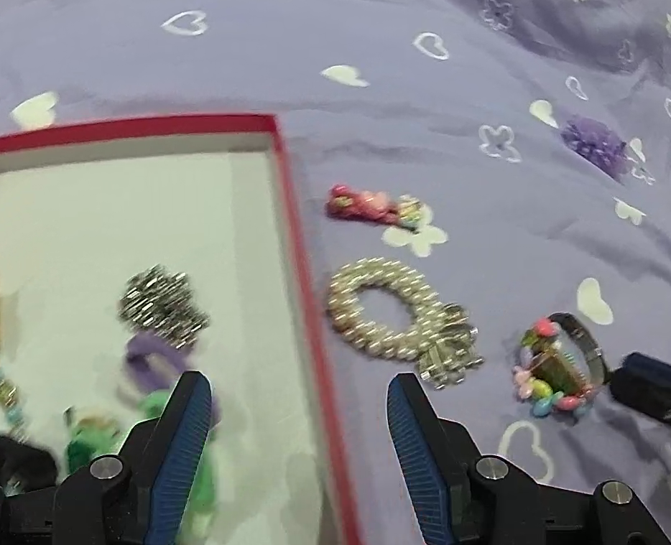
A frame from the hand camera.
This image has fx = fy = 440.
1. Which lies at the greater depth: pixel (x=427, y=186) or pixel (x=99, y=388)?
pixel (x=427, y=186)
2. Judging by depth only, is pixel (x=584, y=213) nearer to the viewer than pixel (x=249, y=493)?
no
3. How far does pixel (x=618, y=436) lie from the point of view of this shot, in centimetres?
roughly 21.3 cm
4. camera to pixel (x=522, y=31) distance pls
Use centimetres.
roughly 46.8 cm
